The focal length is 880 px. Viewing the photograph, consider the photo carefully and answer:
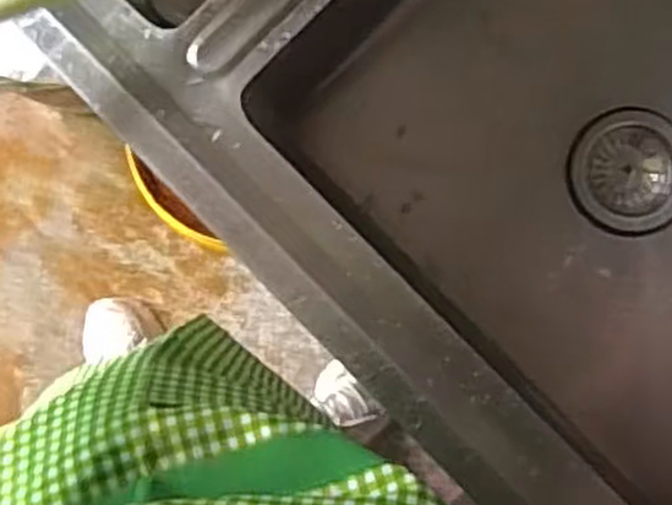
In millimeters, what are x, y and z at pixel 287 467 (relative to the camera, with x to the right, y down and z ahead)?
(-25, 112, 471)

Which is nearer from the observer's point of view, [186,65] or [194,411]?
[194,411]

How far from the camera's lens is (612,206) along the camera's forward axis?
0.775 meters

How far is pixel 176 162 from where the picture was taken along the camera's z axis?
0.587 metres

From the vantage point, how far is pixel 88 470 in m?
0.477

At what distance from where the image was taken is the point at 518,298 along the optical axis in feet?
2.532

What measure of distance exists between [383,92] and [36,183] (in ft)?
2.539

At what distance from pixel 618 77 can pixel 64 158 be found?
888 mm

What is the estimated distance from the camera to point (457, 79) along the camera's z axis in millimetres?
769

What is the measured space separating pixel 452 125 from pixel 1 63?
0.545 meters

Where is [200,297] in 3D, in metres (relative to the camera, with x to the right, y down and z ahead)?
(-0.204, 0.066, 1.343)

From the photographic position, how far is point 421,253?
0.782 metres

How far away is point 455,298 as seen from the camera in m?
0.778

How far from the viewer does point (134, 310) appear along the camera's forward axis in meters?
1.352

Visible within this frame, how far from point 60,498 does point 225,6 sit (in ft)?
1.066

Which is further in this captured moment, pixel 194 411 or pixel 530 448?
pixel 530 448

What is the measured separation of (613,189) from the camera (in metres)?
0.781

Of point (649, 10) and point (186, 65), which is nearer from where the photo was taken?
point (186, 65)

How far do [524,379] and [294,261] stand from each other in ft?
0.935

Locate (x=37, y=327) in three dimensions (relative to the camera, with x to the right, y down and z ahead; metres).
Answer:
(-0.457, 0.113, 1.376)

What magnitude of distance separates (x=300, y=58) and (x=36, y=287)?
0.783 metres

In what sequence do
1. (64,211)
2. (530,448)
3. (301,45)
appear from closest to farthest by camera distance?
(530,448), (301,45), (64,211)

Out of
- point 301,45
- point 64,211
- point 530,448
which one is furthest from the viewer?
point 64,211
